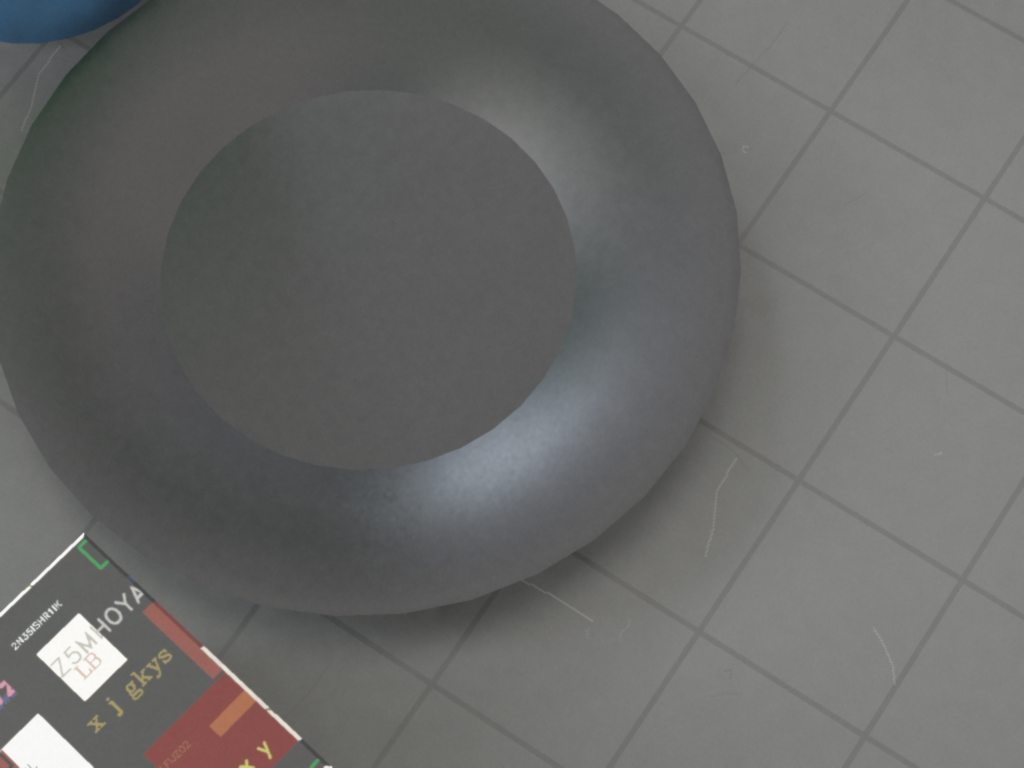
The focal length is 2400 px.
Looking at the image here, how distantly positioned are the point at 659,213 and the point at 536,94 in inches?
1.71

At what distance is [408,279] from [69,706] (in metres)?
0.15

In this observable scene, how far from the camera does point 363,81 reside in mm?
575

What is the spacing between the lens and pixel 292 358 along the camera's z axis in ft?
1.80

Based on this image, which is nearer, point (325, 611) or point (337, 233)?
point (325, 611)

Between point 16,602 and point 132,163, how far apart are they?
0.472ft

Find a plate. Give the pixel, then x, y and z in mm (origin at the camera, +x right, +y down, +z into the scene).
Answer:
(365, 290), at (-34, -22, 556)

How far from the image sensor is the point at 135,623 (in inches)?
17.75

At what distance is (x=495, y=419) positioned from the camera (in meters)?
0.54

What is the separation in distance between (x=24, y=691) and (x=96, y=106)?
170mm

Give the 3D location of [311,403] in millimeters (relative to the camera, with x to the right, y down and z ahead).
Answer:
(-46, 4, 546)

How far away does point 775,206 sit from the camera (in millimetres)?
567

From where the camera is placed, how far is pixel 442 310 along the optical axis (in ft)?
1.82

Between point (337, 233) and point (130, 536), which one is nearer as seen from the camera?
point (130, 536)

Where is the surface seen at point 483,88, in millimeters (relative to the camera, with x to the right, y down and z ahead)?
(-7, -71, 572)

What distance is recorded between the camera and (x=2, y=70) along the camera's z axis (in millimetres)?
583

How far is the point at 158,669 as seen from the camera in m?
0.45
